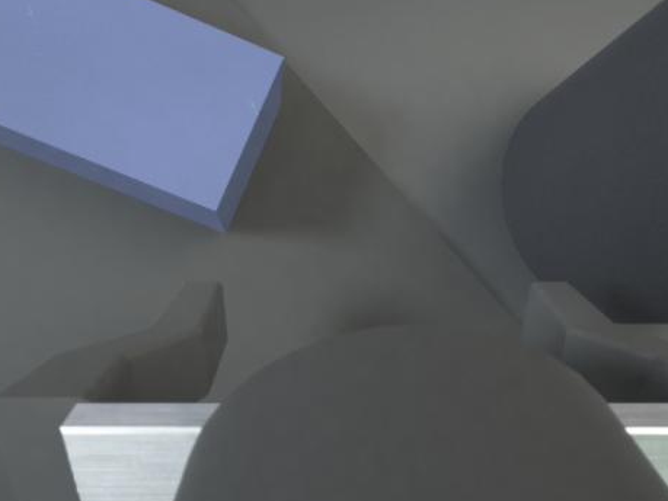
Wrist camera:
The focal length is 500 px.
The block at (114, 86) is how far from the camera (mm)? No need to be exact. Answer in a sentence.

It's roughly 125 mm from the lens.

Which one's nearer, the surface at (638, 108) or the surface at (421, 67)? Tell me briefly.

Looks like the surface at (638, 108).

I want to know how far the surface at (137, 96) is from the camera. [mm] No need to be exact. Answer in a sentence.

It's 125 mm away.

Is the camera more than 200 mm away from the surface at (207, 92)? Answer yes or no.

No.

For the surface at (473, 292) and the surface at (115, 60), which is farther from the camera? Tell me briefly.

The surface at (473, 292), by depth.

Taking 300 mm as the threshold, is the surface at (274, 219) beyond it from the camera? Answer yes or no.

No.

